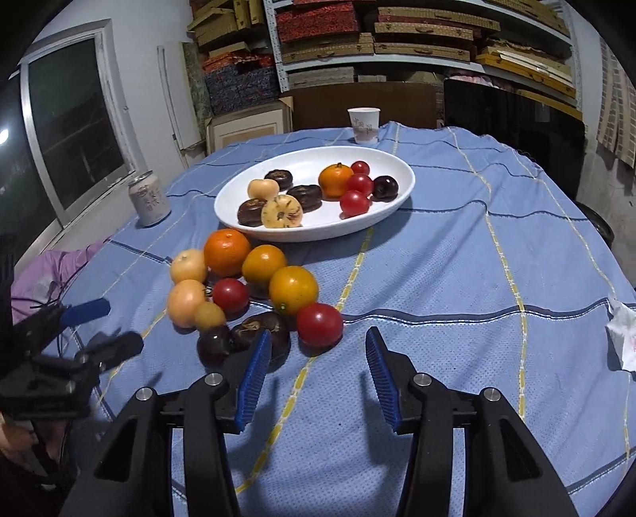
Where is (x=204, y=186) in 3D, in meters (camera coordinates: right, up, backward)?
(-0.235, 0.173, -0.438)

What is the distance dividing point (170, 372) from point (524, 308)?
0.949 feet

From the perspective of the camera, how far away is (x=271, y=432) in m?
0.12

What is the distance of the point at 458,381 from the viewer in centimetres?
12.5

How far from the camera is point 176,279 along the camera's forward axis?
0.21 meters

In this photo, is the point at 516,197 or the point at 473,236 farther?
the point at 516,197

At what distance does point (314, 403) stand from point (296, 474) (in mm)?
47

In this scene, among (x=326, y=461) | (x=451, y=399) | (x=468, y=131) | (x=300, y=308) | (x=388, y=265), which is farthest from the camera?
(x=468, y=131)

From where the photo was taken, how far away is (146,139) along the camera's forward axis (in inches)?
40.43

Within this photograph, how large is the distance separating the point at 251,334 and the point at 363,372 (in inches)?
2.97

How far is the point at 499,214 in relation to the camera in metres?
0.25

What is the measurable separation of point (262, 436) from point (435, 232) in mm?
237

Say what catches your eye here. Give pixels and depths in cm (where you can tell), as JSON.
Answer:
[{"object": "white drink can", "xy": [148, 198], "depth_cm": 33.1}, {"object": "white oval plate", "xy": [402, 198], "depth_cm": 22.4}, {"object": "paper cup", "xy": [364, 125], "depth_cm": 46.8}, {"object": "crumpled tissue", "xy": [622, 338]}]

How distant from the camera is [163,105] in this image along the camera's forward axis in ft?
3.39

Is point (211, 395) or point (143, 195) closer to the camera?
point (211, 395)

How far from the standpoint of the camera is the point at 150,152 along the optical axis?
1089 mm

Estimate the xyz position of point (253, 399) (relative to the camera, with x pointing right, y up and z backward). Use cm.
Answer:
(-2.4, -4.7, -7.9)

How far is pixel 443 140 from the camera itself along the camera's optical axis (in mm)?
479
